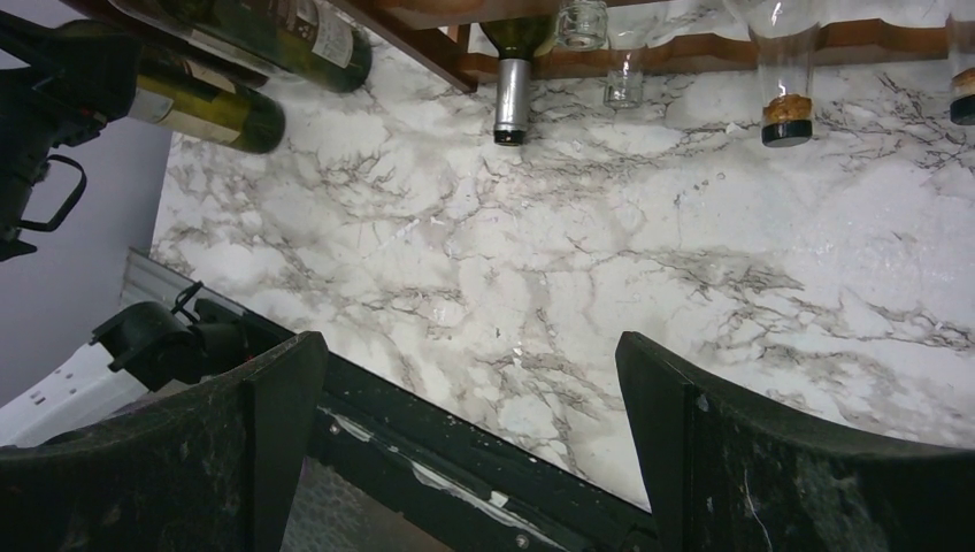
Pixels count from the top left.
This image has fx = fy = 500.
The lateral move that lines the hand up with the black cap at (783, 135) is nineteen centimetres right.
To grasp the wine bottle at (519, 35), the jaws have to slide right.
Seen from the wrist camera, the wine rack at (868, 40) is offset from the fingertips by twenty-four centimetres right.
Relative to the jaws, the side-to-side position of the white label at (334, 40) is fifteen centimetres left.
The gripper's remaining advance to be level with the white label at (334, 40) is forty-one centimetres.
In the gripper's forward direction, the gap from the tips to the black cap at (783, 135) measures nineteen centimetres.
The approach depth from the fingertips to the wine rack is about twenty-three centimetres.
